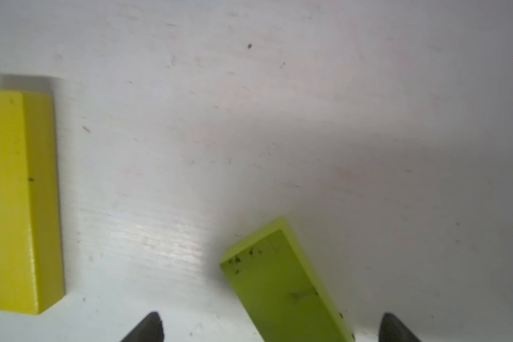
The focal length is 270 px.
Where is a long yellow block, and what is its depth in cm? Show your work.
Position in the image: (9, 120)
Edge pixels: (5, 90), (18, 312)
Apparent span = sqrt((18 - 5)^2 + (312 - 90)^2) = 222 px
Actual span ≈ 8.9 cm
Distance = focal length * actual span / apparent span = 270 * 8.9 / 222 = 10.8 cm
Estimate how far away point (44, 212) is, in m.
0.116
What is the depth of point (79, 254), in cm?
12.6
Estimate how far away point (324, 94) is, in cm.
10.5
